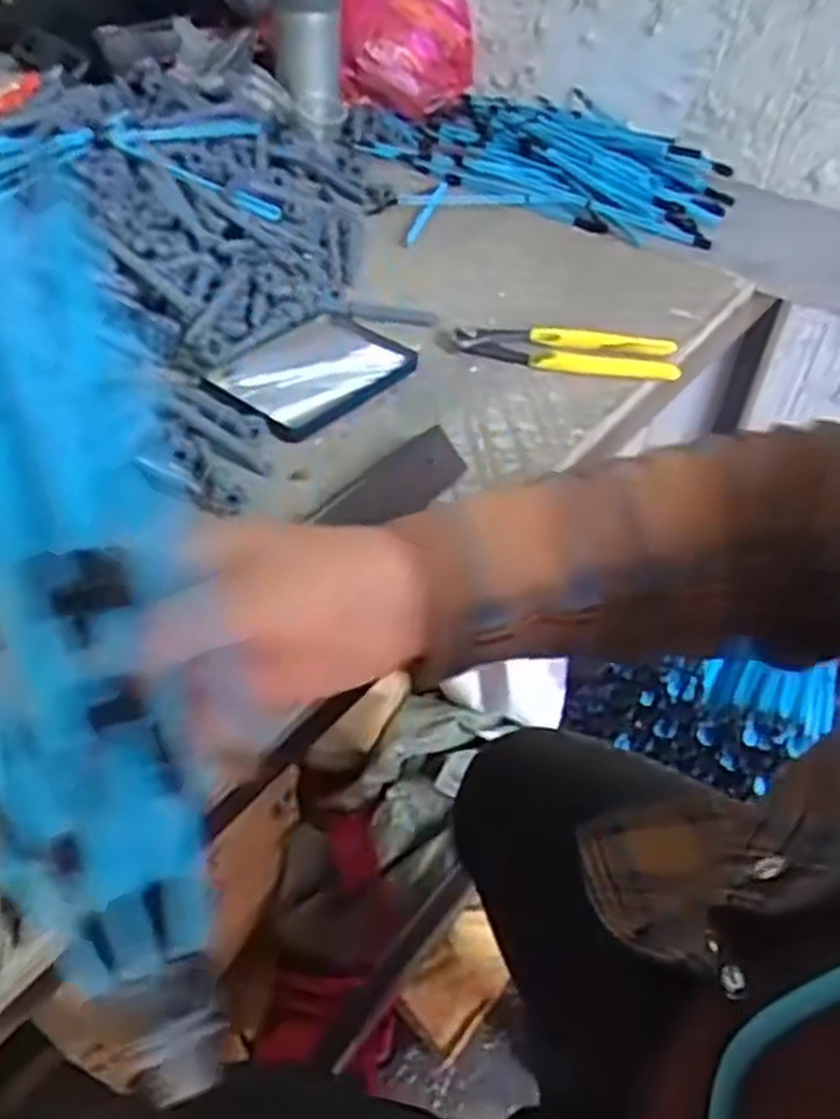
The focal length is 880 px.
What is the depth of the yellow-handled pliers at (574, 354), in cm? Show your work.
Opposite edges: (439, 341), (671, 357)
Physical size across the line of sight ≈ 17.3 cm
Size in the image = sqrt((671 - 439)^2 + (357 - 341)^2) = 233 px
Distance from the camera = focal length * physical size / size in the image = 880 * 17.3 / 233 = 65.3 cm
